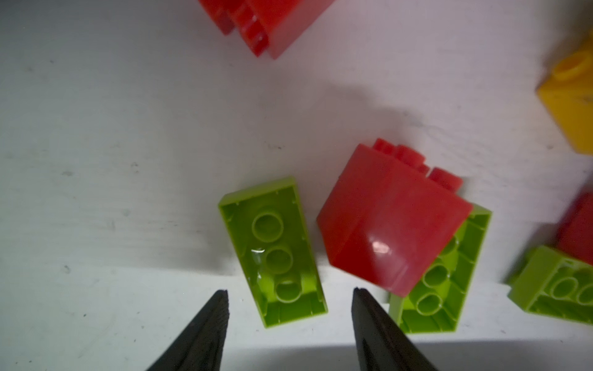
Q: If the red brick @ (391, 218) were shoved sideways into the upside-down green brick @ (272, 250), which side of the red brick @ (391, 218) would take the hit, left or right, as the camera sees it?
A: left
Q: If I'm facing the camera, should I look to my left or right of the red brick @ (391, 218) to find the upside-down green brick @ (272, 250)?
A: right
